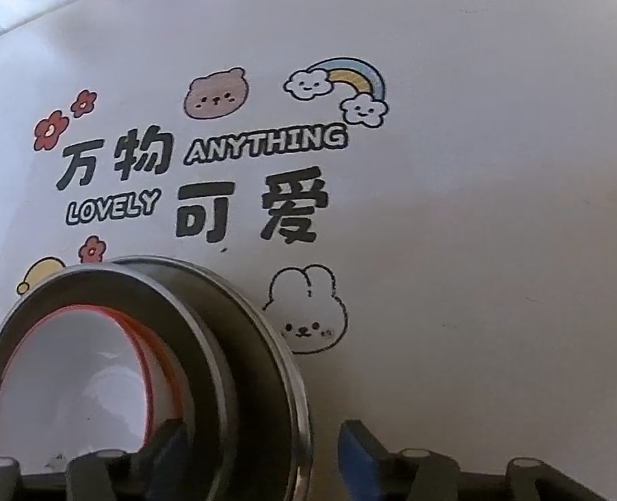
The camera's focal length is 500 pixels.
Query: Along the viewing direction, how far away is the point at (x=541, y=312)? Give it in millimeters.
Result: From the viewpoint of this photo, the point at (x=541, y=312) is 201mm away.
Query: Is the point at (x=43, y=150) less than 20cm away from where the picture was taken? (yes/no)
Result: no
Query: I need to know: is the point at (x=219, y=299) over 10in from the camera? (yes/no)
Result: no
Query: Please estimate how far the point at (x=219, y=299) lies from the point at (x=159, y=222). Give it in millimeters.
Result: As the crow flies, the point at (x=219, y=299) to the point at (x=159, y=222) is 89mm.
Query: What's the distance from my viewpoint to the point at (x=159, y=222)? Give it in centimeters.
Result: The point at (x=159, y=222) appears at a camera distance of 26.6cm.
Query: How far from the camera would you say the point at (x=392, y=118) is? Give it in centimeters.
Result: The point at (x=392, y=118) is at a depth of 24.6cm.
